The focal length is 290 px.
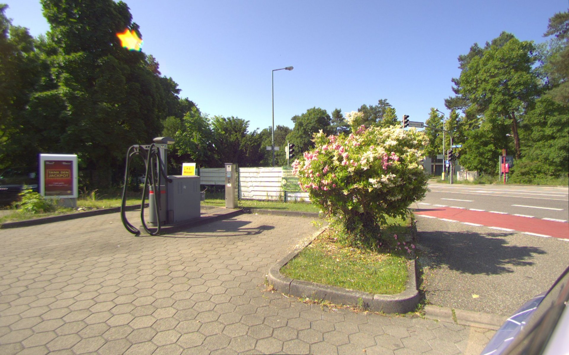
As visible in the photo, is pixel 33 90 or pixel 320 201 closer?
pixel 320 201

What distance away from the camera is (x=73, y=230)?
6.79m

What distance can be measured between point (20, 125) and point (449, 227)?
58.6 ft

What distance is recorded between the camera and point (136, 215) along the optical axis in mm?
8904

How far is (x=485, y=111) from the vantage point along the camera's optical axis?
37356mm

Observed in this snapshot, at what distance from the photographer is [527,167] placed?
2831 centimetres

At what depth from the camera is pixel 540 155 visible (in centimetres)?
2854

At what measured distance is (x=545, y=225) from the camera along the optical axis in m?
7.26

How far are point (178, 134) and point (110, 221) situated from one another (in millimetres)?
11939

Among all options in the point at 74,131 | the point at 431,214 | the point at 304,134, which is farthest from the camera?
the point at 304,134

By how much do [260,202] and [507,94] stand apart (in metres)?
31.9

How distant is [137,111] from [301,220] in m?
10.8

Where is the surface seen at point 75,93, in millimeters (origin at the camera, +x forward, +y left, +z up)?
(12611, 8792, 3322)

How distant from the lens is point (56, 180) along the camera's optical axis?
9.63 meters

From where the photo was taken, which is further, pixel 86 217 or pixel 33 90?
pixel 33 90

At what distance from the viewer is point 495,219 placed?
8254mm

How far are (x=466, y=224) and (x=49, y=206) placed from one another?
12.1 metres

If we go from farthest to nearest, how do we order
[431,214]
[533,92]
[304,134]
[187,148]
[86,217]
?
[304,134] → [533,92] → [187,148] → [431,214] → [86,217]

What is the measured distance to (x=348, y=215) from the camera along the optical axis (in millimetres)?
5581

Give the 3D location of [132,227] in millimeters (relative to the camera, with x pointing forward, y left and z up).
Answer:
(6770, 3407, -1179)

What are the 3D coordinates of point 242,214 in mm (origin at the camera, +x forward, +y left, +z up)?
(9115, 1181, -1201)

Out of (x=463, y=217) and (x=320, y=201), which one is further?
(x=463, y=217)

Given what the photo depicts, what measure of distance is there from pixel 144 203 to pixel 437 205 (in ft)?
33.0
